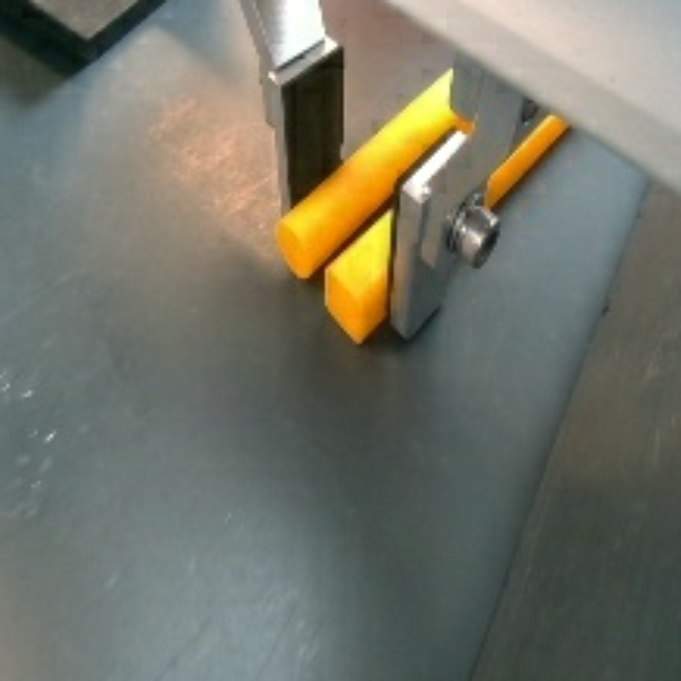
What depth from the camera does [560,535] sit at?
0.10 m

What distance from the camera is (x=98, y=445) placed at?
0.13 m

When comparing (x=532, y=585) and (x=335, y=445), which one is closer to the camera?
(x=532, y=585)

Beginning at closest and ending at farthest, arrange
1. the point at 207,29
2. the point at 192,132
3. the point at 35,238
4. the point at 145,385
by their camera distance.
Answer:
1. the point at 145,385
2. the point at 35,238
3. the point at 192,132
4. the point at 207,29

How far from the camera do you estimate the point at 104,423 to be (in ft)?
0.43

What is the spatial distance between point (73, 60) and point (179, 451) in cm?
14.9

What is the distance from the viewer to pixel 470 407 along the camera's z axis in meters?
0.13

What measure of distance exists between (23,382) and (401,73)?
15.8cm

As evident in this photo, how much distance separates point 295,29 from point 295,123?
18mm

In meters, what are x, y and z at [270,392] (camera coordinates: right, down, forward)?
(-0.019, 0.011, 0.135)

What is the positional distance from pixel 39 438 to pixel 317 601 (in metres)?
0.08

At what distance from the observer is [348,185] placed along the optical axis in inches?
6.17

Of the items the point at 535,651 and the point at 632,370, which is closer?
the point at 535,651

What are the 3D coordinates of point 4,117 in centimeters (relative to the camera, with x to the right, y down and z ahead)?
(-13.0, -6.5, 18.6)

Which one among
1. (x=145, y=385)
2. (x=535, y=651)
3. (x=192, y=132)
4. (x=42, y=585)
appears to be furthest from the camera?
(x=192, y=132)

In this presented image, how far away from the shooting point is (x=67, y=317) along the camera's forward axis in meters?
0.15

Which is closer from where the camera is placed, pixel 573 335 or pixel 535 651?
pixel 535 651

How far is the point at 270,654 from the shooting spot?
10.7cm

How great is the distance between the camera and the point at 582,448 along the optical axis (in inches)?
4.40

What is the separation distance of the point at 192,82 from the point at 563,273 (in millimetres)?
150

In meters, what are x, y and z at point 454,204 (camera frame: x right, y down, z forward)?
(0.026, -0.024, 0.113)

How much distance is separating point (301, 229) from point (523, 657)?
0.329 ft

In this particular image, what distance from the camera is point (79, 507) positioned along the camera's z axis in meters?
0.12
